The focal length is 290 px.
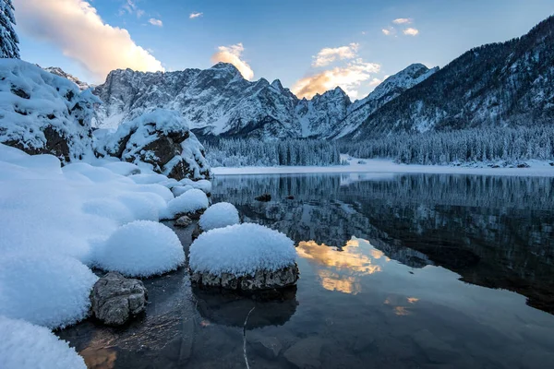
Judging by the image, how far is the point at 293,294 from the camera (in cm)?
754

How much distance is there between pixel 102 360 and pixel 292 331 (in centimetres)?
342

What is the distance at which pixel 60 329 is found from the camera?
5.74m

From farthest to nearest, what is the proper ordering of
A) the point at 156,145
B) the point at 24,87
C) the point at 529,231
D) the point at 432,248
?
the point at 156,145, the point at 24,87, the point at 529,231, the point at 432,248

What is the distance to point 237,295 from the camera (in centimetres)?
739

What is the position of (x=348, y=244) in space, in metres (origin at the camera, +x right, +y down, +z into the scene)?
(3.16, 2.63, 12.59)

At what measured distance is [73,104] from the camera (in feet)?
82.2

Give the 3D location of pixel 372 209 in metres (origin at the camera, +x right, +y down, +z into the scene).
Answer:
(7.24, 1.92, 21.61)

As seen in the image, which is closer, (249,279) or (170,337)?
(170,337)

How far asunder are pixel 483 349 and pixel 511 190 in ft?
125

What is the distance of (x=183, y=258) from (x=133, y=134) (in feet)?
105

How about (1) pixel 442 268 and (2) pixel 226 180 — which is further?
(2) pixel 226 180

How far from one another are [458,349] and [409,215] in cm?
1489

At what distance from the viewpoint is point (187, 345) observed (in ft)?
17.5

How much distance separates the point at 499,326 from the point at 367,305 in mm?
2633

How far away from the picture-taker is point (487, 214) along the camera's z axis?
19047 millimetres

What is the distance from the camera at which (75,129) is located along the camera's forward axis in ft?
77.9

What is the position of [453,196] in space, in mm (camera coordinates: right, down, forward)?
(18236, 1190, 29422)

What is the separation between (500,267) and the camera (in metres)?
9.39

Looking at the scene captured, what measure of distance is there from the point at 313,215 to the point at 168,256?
12.4 metres

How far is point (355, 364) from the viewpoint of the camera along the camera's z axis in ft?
15.7

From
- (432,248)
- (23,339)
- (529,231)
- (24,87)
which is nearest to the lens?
(23,339)

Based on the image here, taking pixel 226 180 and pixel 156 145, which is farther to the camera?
pixel 226 180
